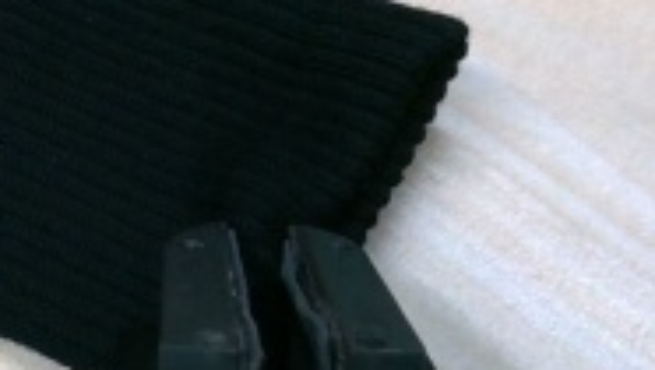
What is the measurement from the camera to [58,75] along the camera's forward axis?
116mm

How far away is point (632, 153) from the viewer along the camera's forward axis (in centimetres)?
12.9

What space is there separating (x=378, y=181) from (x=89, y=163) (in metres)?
0.04

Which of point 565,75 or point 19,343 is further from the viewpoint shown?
point 565,75

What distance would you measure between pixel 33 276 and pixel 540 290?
0.07m

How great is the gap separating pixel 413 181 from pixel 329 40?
2.7cm

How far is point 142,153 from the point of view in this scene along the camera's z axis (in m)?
0.11

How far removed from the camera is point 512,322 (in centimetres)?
11.8

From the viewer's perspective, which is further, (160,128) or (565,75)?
(565,75)

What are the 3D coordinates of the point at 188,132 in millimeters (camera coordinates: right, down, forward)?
(-20, -8, 109)

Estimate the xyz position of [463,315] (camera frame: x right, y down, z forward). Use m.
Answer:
(0.020, 0.020, 0.119)

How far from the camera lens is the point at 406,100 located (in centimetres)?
10.7

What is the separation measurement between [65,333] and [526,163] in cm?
7.6

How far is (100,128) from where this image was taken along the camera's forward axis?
0.11 meters

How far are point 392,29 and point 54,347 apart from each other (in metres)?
0.06

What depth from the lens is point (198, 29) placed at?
0.381 ft

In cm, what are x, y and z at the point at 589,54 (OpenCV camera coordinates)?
(4.1, -2.1, 13.6)

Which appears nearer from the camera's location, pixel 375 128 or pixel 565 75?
pixel 375 128

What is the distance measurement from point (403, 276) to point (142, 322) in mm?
43

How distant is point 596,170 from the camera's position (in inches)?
5.03

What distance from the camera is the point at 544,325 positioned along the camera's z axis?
11.8 cm
